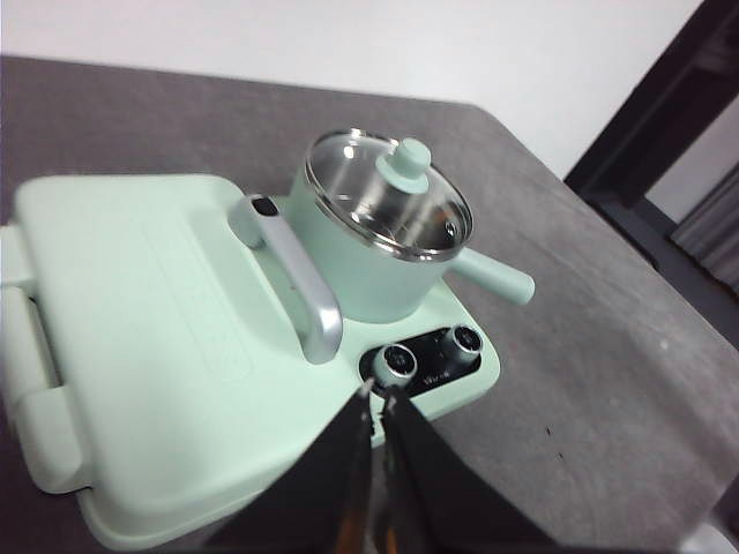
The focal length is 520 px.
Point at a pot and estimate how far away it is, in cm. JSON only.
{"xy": [388, 247], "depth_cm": 38.8}
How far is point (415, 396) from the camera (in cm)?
41.5
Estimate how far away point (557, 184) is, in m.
1.011
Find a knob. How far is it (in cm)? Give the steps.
Position in the image: (394, 364)
Edges: (373, 365), (417, 365)
Span in the image = 417 - 373 = 44 px
Real span ≈ 3.5 cm
Depth = focal length · real span / span in the image = 520 · 3.5 / 44 = 41.4 cm
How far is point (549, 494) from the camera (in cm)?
48.3
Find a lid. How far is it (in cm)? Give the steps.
Position in the image: (378, 185)
Edges: (320, 139), (463, 244)
Span in the image = √((463 - 320)² + (244 - 139)²) = 177 px
Real span ≈ 15.1 cm
Depth = focal length · real span / span in the image = 520 · 15.1 / 177 = 44.4 cm
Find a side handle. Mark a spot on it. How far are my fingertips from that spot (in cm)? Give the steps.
Where the fingertips would meet: at (382, 403), depth ≈ 12.3 cm
Side handle: at (258, 224), depth ≈ 37.5 cm
Forward = object depth - fingertip depth = 37.5 - 12.3 = 25.2 cm
Right of the fingertips ≈ -8.7 cm
Down from the fingertips ≈ -6.8 cm
Straight-line distance = √(forward² + right² + down²) = √(25.2² + (-8.7)² + (-6.8)²) = 27.5 cm
